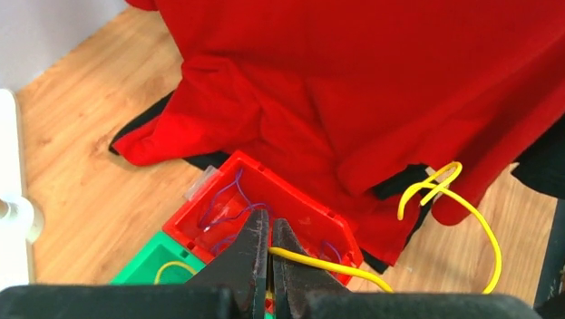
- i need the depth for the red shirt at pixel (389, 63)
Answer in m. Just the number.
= 0.354
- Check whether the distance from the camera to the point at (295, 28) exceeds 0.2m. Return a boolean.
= true
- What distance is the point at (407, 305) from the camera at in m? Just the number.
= 0.034
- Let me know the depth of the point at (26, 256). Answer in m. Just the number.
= 0.397
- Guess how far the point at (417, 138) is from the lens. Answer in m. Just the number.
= 0.343
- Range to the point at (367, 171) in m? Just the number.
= 0.403
